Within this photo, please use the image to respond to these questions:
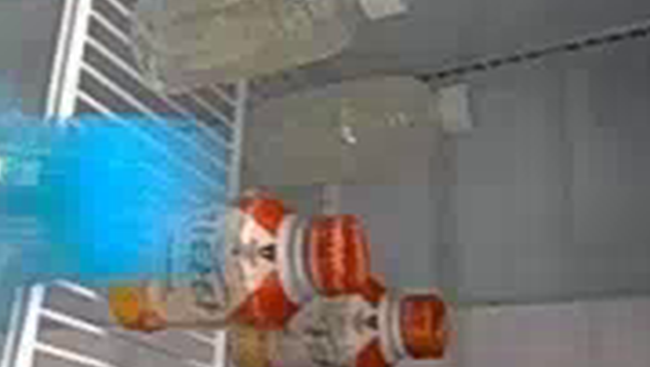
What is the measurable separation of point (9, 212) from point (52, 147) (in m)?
0.015

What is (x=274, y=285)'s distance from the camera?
1.196 ft

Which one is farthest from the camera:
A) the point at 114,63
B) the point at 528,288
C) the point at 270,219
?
the point at 528,288

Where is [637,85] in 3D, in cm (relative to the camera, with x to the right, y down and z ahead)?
(22.4, -7.1, 62.5)

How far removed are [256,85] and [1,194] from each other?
0.457m

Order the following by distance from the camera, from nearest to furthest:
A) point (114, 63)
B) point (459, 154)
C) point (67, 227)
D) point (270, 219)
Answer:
1. point (67, 227)
2. point (270, 219)
3. point (114, 63)
4. point (459, 154)

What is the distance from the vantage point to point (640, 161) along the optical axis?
608mm

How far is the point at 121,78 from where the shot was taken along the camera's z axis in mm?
483

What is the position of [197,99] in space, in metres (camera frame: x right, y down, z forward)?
(-0.087, -0.056, 0.528)

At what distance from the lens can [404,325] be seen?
466mm

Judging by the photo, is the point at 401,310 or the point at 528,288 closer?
the point at 401,310

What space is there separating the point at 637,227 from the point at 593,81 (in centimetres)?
11.8

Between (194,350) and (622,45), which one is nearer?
(194,350)

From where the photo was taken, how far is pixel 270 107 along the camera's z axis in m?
0.551

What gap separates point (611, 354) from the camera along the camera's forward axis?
22.10 inches

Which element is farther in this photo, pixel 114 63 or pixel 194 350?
pixel 194 350

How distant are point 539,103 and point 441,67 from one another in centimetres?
8.0

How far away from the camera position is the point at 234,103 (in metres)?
0.554

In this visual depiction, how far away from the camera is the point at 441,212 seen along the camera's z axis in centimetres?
65.8

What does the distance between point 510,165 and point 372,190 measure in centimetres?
11.4

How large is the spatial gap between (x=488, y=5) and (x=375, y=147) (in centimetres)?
14.6

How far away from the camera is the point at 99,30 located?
43.7cm

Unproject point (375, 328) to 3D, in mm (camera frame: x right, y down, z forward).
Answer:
(27, 84, 465)
